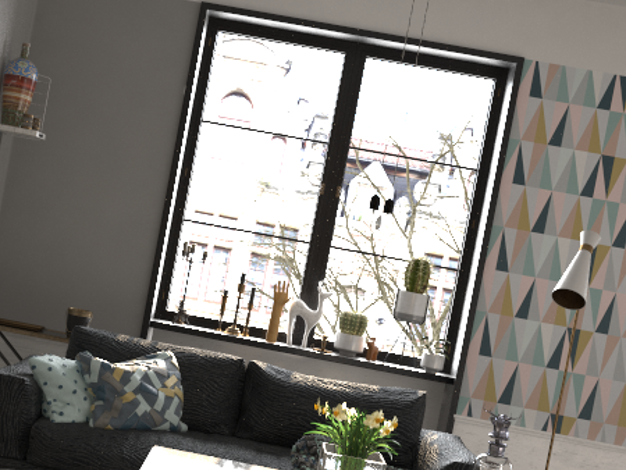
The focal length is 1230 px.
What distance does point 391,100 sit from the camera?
3802 centimetres

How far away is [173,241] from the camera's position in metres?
7.18

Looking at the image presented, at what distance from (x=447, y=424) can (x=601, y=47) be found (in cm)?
227

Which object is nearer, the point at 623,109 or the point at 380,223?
the point at 380,223

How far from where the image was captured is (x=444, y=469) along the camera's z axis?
17.8 feet

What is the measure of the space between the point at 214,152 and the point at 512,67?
31.1 m

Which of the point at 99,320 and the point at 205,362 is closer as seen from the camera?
the point at 205,362

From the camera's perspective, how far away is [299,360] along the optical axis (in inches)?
287

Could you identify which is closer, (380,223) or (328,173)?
(380,223)

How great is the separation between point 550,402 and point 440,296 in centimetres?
3114

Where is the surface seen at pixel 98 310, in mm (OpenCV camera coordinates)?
(-1230, 434, 6965)

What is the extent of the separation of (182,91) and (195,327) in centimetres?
136

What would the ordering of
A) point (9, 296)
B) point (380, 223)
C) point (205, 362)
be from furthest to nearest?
1. point (9, 296)
2. point (205, 362)
3. point (380, 223)

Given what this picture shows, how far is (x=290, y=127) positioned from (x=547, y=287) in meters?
31.2

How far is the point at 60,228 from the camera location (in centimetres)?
696

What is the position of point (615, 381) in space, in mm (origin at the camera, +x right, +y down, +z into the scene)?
(1681, 824, 7061)

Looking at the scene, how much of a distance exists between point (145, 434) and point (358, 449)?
142 centimetres

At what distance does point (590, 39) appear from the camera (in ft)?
23.1

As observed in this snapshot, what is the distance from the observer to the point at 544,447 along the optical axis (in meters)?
7.04

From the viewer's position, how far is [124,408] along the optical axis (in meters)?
5.49

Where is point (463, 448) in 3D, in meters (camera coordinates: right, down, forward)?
(0.69, 0.99, 5.75)

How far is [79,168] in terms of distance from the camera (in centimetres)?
696

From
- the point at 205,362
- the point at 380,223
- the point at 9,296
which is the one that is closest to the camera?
the point at 380,223
